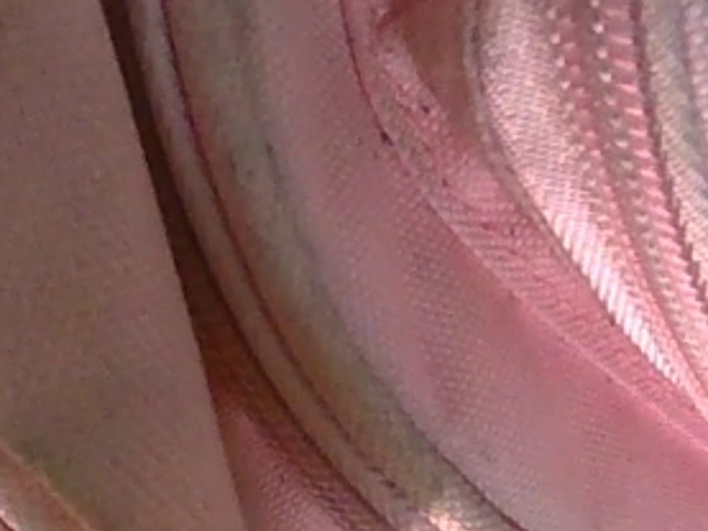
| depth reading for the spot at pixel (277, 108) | 8.9 cm. |
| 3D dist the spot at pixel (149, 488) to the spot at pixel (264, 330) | 2.1 cm. |
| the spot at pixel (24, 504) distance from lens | 7.4 cm. |
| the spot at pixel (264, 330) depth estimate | 9.3 cm. |
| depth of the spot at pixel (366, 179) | 9.6 cm. |
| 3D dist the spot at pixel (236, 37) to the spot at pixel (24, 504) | 4.3 cm. |
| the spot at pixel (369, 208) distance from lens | 9.6 cm. |
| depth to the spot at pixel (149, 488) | 7.7 cm. |
